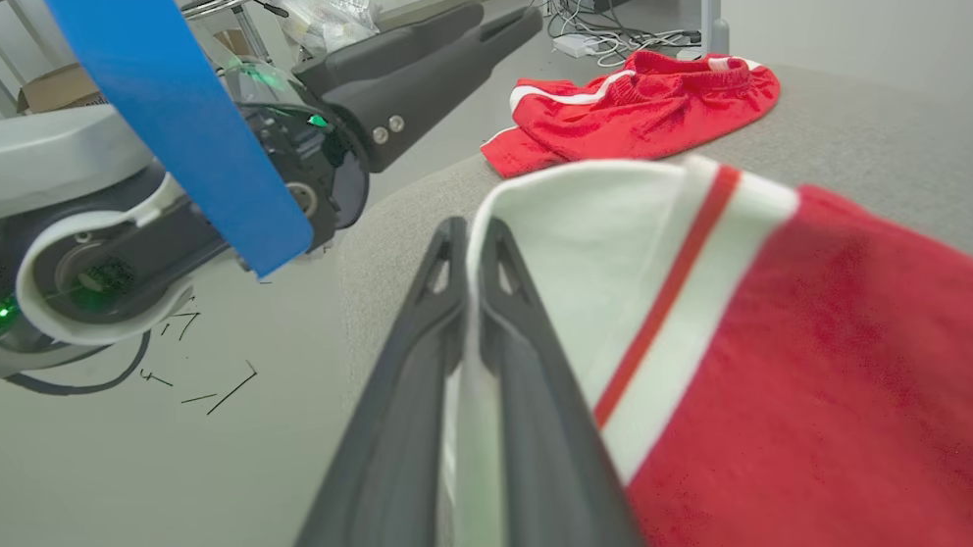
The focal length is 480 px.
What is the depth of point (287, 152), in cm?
12.8
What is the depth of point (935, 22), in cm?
56.5
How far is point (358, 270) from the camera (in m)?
0.37
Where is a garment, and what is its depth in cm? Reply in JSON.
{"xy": [669, 104], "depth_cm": 38.6}
